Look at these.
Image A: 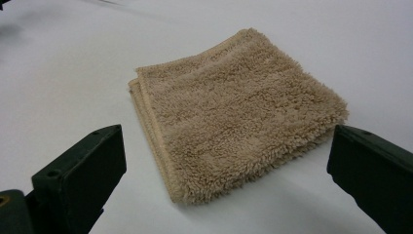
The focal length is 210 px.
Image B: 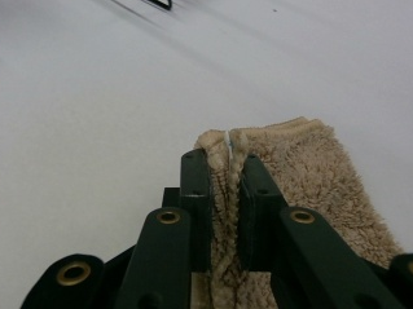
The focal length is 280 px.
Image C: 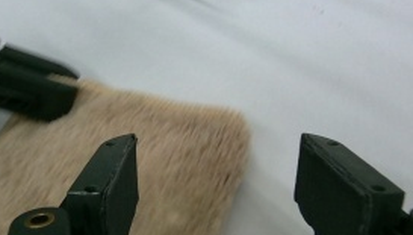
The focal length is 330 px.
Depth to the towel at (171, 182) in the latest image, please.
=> ~0.144 meters
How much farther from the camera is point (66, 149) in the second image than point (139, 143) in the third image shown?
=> 0.037 meters
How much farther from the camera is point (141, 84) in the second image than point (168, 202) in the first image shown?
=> 0.095 meters
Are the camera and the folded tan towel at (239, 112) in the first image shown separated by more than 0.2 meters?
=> nope
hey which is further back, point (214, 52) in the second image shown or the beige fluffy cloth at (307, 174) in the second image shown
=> point (214, 52) in the second image shown
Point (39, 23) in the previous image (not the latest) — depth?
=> ~0.280 meters
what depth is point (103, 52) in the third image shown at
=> ~0.212 meters
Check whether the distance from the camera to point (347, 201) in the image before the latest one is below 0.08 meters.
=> nope
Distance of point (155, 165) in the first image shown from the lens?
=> ~0.154 meters
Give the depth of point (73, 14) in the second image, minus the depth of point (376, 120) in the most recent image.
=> 0.131 meters
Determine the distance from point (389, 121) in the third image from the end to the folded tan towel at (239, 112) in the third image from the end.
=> ~0.101 meters
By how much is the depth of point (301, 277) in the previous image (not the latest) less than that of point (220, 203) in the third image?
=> 0.084 meters
